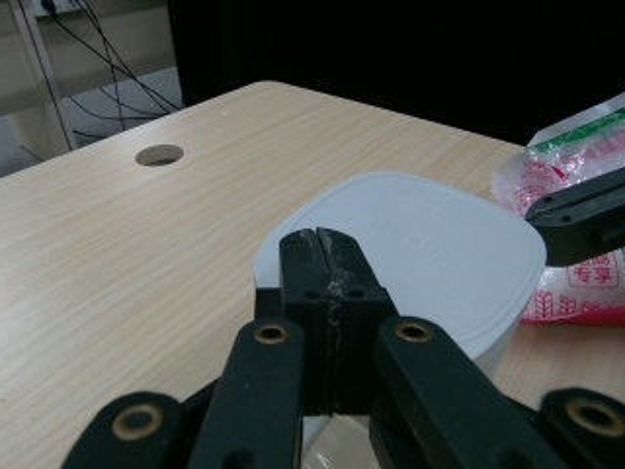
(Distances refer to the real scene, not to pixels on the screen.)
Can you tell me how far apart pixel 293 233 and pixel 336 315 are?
0.158 ft

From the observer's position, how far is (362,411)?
8.4 cm

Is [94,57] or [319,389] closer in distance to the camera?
[319,389]

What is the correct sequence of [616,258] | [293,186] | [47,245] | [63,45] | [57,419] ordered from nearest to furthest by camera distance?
[57,419] → [616,258] → [47,245] → [293,186] → [63,45]

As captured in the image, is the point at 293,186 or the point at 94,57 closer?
the point at 293,186

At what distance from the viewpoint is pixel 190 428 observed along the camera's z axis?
5.8 centimetres

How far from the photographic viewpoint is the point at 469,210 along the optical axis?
14.0cm

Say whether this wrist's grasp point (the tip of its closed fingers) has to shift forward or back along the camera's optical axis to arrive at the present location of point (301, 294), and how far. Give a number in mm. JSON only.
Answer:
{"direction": "back", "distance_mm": 32}

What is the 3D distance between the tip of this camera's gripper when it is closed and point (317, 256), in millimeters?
12

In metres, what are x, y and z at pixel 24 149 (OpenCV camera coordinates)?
(-1.312, -0.388, 1.829)

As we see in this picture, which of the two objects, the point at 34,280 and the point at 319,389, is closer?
the point at 319,389

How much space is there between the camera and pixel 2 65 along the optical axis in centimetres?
129.0

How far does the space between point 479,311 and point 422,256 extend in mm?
25

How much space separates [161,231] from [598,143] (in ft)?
1.143

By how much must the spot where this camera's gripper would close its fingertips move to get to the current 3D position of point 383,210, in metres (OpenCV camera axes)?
(0.023, -0.016, 0.031)

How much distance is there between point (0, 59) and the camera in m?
1.277

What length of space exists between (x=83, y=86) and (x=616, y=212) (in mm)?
1715

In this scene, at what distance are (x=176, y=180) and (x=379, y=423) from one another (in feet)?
1.147

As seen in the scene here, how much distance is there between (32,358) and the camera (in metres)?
0.229

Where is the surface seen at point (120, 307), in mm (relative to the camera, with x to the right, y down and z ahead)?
(-122, 47, 261)

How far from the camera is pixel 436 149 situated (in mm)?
442

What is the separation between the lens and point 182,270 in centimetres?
28.9

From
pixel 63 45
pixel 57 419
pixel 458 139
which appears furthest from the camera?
pixel 63 45

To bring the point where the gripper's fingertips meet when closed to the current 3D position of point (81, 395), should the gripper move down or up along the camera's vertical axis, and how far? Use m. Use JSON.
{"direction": "down", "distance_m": 0.077}

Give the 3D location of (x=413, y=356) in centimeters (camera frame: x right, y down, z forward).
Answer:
(1.5, 1.8, 6.5)

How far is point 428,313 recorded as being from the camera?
10.0cm

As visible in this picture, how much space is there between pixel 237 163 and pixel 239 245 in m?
0.131
